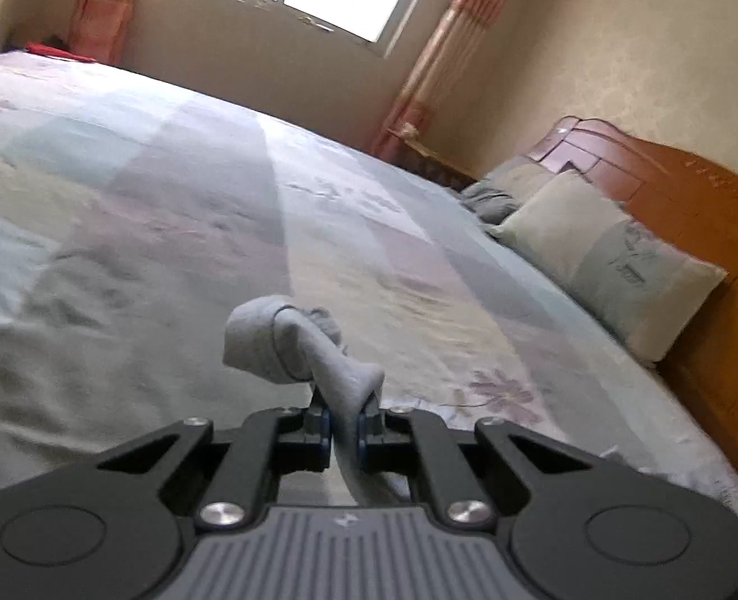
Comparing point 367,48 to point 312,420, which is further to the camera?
point 367,48

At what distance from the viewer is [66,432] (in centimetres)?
18.3

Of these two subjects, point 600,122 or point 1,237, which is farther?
point 600,122

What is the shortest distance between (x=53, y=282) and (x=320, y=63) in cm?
218.7

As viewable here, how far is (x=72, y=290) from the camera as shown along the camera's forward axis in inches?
10.52

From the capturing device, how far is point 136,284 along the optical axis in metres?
0.315

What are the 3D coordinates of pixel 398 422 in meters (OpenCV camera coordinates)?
(0.008, 0.032, 0.108)

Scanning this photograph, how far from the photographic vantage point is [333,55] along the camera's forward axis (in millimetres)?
2033

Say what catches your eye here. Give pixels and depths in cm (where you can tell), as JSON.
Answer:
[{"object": "pale floral bedspread", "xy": [136, 204], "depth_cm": 41.2}, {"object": "pillow", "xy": [608, 261], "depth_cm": 99.5}, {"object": "wooden headboard", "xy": [710, 210]}]

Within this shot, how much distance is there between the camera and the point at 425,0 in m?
1.965

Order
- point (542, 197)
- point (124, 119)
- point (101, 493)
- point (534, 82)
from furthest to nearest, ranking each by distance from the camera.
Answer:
point (534, 82) → point (542, 197) → point (124, 119) → point (101, 493)

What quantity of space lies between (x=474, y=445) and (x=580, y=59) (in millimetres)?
2263

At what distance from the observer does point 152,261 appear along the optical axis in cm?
35.0

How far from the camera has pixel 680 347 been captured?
91.2 centimetres

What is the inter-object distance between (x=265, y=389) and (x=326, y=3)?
94.17 inches

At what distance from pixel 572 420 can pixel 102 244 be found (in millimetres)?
584

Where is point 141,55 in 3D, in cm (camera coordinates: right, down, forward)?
(-116.8, -127.5, 168.5)

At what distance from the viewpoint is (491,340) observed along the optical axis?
0.581m
